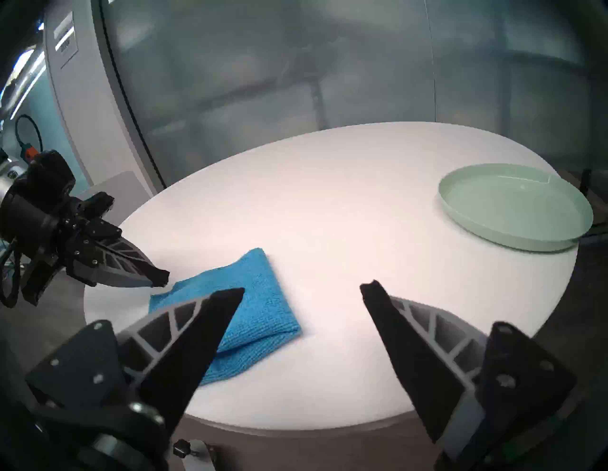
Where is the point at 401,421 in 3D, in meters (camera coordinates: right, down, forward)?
(0.059, 0.113, 0.117)

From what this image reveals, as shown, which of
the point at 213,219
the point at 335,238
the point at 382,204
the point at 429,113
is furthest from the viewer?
the point at 429,113

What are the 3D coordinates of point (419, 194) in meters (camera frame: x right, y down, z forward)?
(0.163, -0.050, 0.308)

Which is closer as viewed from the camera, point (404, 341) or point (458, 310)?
point (404, 341)

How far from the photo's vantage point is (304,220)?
1.050 ft

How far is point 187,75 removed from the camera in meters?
0.90

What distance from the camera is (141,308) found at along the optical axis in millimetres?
235

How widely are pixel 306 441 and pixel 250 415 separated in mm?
780

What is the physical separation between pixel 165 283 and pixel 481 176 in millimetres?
420

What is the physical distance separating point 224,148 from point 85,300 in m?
0.95

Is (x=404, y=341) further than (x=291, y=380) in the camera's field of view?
No

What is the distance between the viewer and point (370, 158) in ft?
1.56

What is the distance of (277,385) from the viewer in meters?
0.14

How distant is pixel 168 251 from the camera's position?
33.2cm

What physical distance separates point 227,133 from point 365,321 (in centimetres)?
107.5

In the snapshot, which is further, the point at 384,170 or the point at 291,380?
the point at 384,170

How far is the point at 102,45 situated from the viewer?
79.9 cm

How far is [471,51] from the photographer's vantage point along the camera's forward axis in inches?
26.23

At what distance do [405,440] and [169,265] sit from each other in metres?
0.84

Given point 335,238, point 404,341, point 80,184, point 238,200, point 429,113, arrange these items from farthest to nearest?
point 80,184 → point 429,113 → point 238,200 → point 335,238 → point 404,341

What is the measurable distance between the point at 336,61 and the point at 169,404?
3.348ft

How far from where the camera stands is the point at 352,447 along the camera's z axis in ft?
2.00

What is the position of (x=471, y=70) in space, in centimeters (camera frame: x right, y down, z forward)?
(63.3, -59.2, 70.6)
